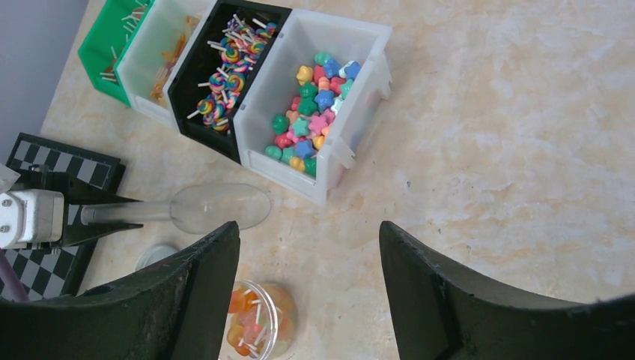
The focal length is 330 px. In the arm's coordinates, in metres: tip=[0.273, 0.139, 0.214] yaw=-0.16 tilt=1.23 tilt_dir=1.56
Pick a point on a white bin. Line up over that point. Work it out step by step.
White bin: at (316, 33)
Where the gripper would land: (390, 263)
Gap right in the image ≈ -0.051 m
Gap up in the image ≈ 0.246 m
Image right, in the arm's axes = (cos(yaw), sin(yaw)) = (cos(-0.16), sin(-0.16)) = (0.987, -0.159)
Image up, in the arm's axes = (-sin(yaw), cos(yaw)) = (0.159, 0.987)
Move = gap right × image right + gap up × image up = -0.051 × (0.987, -0.159) + 0.246 × (0.159, 0.987) = (-0.011, 0.251) m
Goal = tip + move = (0.273, 0.139) + (-0.011, 0.251) = (0.262, 0.390) m
Length of the move = √((-0.011)² + 0.251²) = 0.251 m
Lined up already (within 0.02 m)? 0.251 ≥ 0.02, so no
